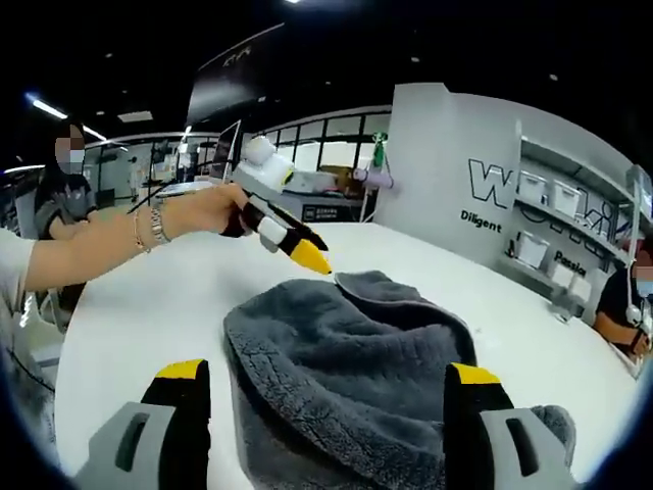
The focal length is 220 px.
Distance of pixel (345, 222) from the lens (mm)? ~2595 mm
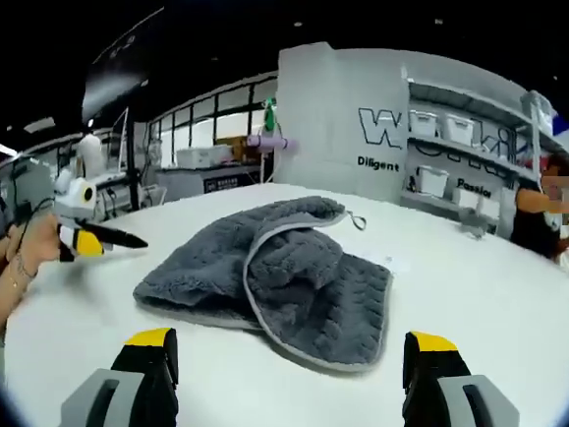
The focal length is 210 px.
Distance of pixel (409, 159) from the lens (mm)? ~2056 mm
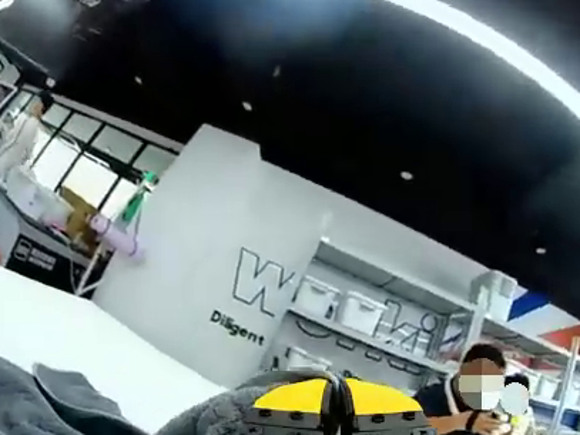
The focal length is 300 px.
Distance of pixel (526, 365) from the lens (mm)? ~2318 mm
